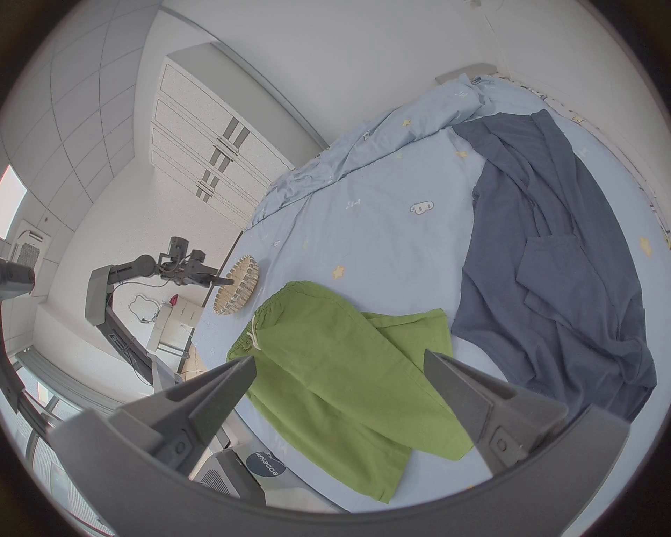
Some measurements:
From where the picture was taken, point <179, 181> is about 1737 millimetres away.
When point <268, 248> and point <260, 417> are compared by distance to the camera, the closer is point <260, 417>.
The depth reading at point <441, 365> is 73 millimetres.
